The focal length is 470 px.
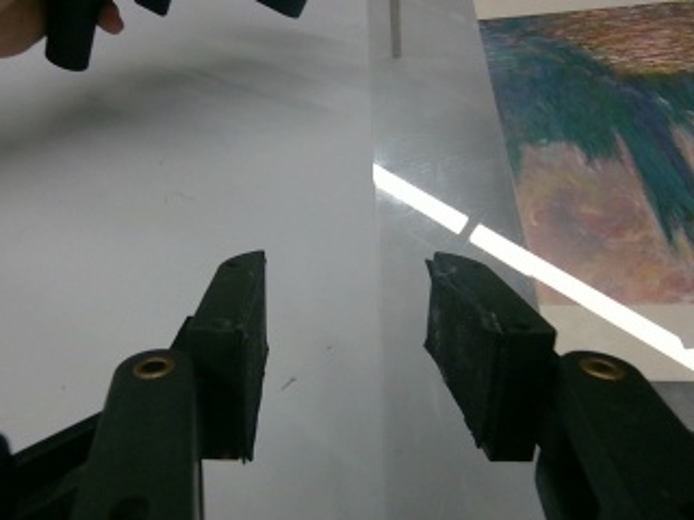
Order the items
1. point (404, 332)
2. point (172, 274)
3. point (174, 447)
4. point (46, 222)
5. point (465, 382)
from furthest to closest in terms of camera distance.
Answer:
point (46, 222), point (172, 274), point (404, 332), point (465, 382), point (174, 447)

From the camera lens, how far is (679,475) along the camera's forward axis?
54mm

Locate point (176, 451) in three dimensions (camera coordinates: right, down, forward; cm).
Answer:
(-2.0, 2.2, 5.3)

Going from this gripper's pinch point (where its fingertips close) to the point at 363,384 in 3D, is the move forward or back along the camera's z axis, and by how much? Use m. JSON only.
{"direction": "forward", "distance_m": 0.048}

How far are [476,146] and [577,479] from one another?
0.196 metres

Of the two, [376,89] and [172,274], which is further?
[376,89]

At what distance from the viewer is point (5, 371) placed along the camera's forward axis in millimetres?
169

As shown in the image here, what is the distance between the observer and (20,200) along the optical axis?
237 millimetres

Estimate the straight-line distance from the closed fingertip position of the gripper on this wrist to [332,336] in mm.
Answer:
65

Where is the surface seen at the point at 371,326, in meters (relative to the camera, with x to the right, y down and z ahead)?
(0.009, 0.024, 0.176)

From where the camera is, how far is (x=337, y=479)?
0.460 feet

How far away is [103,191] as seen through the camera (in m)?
0.237

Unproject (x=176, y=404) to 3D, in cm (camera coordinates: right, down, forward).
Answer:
(-2.3, 1.9, 6.1)

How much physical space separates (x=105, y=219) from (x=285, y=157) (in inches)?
3.77

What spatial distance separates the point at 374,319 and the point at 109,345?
102 millimetres

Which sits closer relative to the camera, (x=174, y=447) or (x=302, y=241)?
(x=174, y=447)

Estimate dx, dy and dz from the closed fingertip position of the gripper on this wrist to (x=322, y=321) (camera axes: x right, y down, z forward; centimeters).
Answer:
(-0.9, 1.7, 6.5)

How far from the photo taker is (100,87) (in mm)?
313

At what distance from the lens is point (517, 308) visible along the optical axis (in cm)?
7.9

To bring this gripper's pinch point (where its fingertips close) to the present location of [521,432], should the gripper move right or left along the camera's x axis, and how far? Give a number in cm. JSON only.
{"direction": "right", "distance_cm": 2.8}

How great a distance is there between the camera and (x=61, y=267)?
203 mm

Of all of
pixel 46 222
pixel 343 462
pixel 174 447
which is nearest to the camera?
pixel 174 447

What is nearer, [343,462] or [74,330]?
[343,462]

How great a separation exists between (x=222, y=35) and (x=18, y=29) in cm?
15.6

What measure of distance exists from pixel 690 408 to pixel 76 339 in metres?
0.210

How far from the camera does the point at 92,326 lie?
18.1cm

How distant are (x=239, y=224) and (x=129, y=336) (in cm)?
7.0
